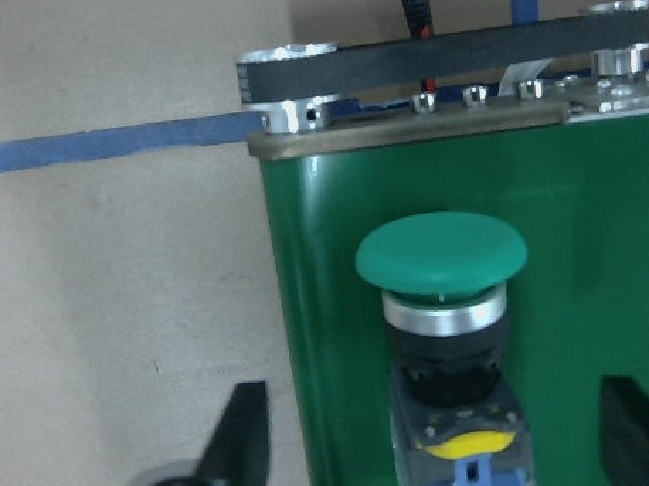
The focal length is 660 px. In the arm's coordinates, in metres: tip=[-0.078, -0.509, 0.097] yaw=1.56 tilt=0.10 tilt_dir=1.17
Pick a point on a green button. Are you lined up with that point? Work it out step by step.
Green button: at (447, 251)
Spot straight below the gripper: (430, 402)
Gap right in the picture ~ 0.006 m
Gap up in the picture ~ 0.036 m
Picture right, in the arm's axes = (cos(yaw), sin(yaw)) = (cos(1.56), sin(1.56)) = (0.011, 1.000)
Picture up, in the arm's axes = (-sin(yaw), cos(yaw)) = (-1.000, 0.011)
Move = gap right * picture right + gap up * picture up = 0.006 * (0.011, 1.000) + 0.036 * (-1.000, 0.011) = (-0.036, 0.006) m
Goal = tip + move = (-0.078, -0.509) + (-0.036, 0.006) = (-0.114, -0.503) m
Length of the move = sqrt((-0.036)**2 + 0.006**2) = 0.036 m
Lined up (within 0.02 m)? 0.036 >= 0.02, so no
